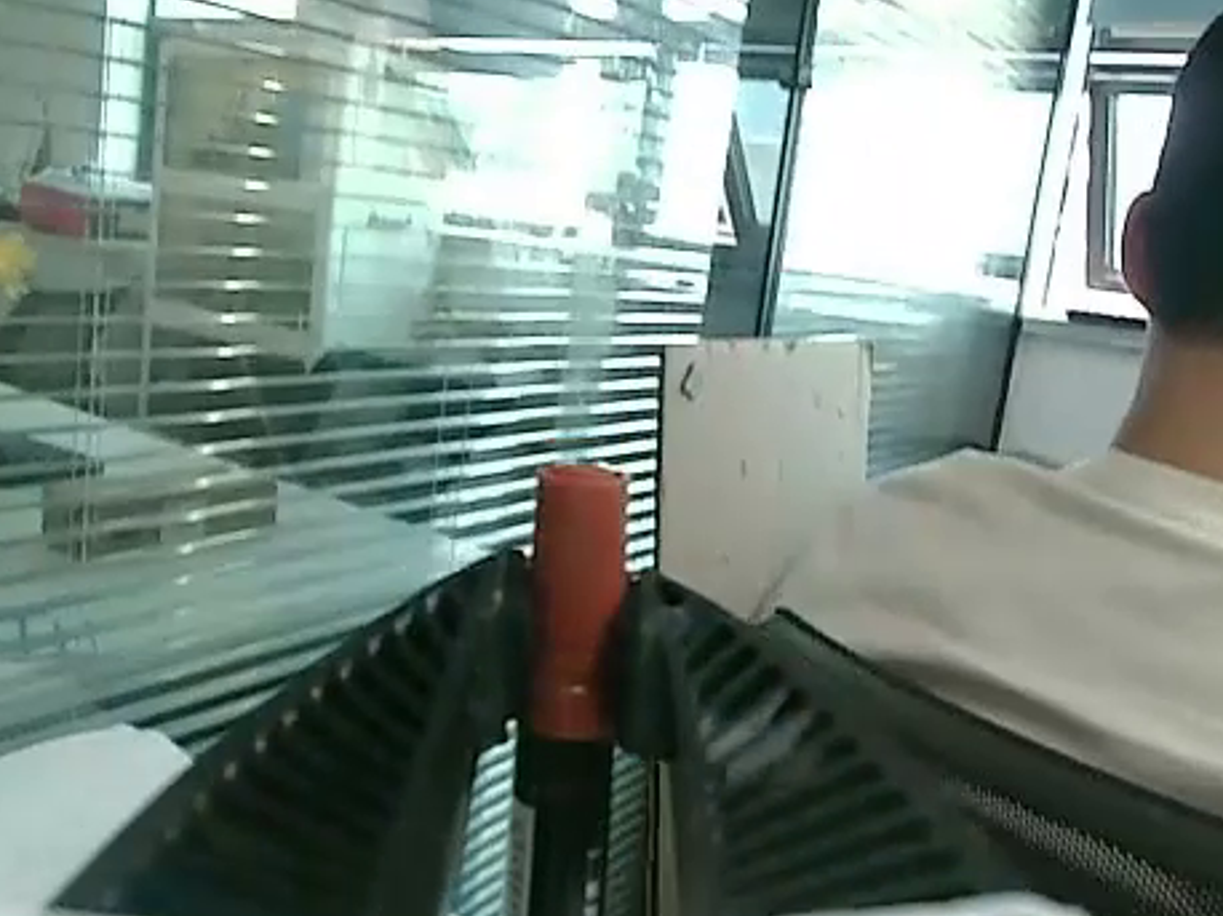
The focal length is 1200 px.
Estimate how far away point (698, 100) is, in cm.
118.9
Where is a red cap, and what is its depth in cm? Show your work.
Position in the image: (575, 591)
Endpoints: (576, 741), (582, 466)
Apparent size = √((582 - 576)² + (741 - 466)²) = 275 px
Real size ≈ 3.0 cm
Distance = focal length · real size / apparent size = 1200 · 3.0 / 275 = 13.1 cm
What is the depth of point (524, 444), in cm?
105.3
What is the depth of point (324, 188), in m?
0.836
